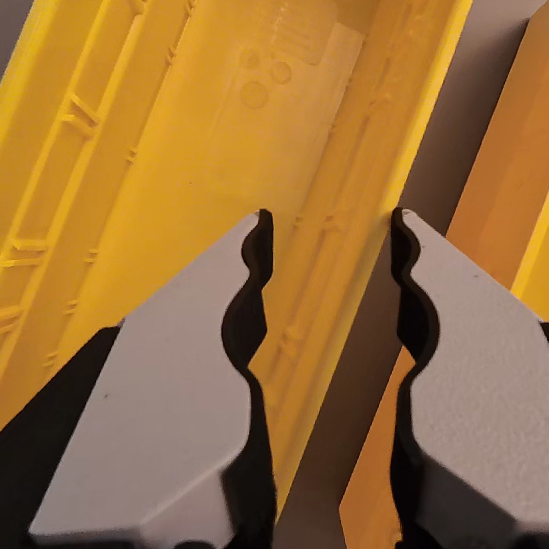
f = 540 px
Need depth of the spot at pixel 480,283 from the camera.
10.0 centimeters.
Work out how far the spot at pixel 262,256 is from the camera's viewpoint.
12.9 centimeters.
I need the actual distance from the spot at pixel 155,490 to the spot at pixel 492,364, not the on-screen one.
5.2 centimeters.
